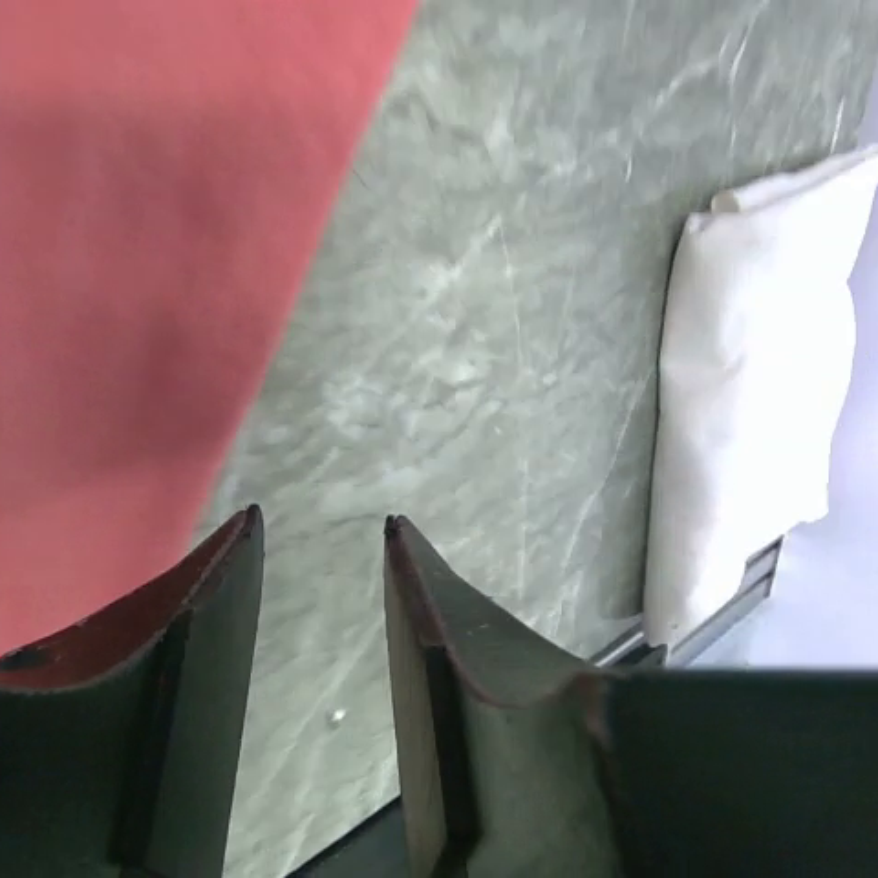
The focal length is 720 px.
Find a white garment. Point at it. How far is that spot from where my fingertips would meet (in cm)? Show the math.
Where the fingertips would meet: at (321, 529), depth ≈ 14.9 cm
White garment: at (758, 330), depth ≈ 36.7 cm
Ahead = object depth − fingertip depth = 36.7 − 14.9 = 21.8 cm
Right of the fingertips ≈ 21.7 cm
Down from the fingertips ≈ -7.6 cm
Total distance = √(ahead² + right² + down²) = √(21.8² + 21.7² + (-7.6)²) = 31.7 cm
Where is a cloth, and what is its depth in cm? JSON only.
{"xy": [46, 209], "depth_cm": 16.6}
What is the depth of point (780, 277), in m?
0.366
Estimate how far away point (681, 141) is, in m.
0.325
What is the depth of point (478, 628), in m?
0.088
